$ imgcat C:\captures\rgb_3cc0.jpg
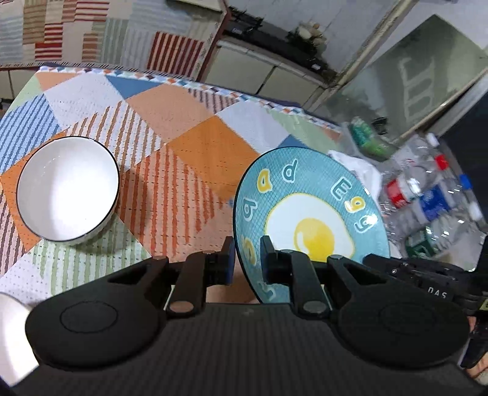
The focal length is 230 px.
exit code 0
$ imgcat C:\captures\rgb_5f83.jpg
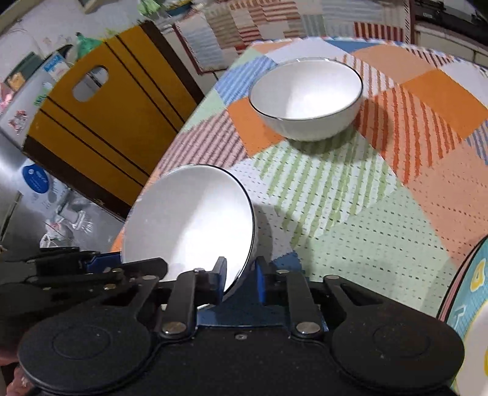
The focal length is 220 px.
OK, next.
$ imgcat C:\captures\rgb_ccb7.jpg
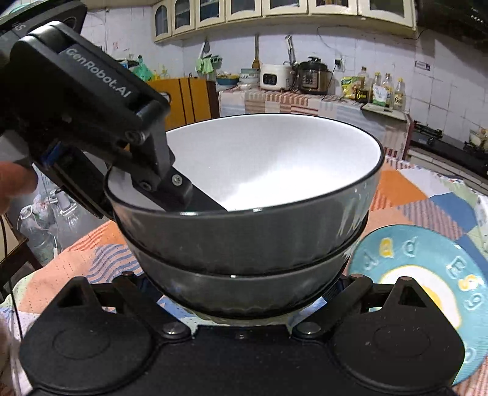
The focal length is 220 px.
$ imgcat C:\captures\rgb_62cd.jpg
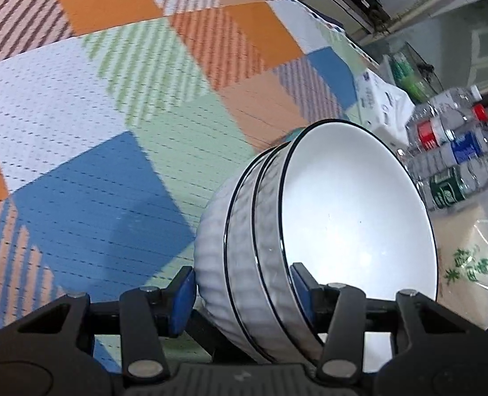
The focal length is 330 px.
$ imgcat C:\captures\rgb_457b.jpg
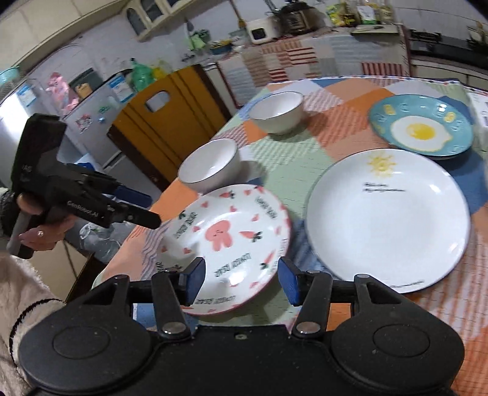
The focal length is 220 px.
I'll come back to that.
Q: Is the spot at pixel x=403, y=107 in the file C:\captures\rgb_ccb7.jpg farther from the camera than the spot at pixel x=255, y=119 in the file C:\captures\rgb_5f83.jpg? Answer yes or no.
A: yes
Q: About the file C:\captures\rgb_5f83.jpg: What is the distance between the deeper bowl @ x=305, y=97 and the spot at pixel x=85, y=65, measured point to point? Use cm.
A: 44.7 cm
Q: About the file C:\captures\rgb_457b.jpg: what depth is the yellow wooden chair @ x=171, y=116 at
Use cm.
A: 67.7 cm
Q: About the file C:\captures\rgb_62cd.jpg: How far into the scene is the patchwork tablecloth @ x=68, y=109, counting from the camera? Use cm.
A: 25.2 cm
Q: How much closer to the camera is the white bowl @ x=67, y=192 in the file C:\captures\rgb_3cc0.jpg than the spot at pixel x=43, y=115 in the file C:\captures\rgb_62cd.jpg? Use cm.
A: 3.5 cm
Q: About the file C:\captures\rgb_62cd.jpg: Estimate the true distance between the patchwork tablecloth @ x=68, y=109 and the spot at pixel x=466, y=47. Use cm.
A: 122.2 cm
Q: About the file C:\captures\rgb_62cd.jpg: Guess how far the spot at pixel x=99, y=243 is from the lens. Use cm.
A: 23.9 cm
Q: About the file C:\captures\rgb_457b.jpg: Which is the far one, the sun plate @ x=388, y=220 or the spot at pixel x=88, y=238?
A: the spot at pixel x=88, y=238
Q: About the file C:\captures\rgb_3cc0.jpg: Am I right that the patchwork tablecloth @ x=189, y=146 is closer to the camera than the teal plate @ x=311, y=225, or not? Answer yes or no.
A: no
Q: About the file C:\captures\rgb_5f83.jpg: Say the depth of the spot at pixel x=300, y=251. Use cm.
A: 18.6 cm
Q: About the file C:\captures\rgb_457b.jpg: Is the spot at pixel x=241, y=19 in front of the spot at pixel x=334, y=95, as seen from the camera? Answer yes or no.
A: no
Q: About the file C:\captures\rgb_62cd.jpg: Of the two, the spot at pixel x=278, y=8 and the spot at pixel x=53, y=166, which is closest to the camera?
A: the spot at pixel x=53, y=166
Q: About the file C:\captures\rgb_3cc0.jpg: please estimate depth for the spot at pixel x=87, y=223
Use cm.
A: 19.9 cm
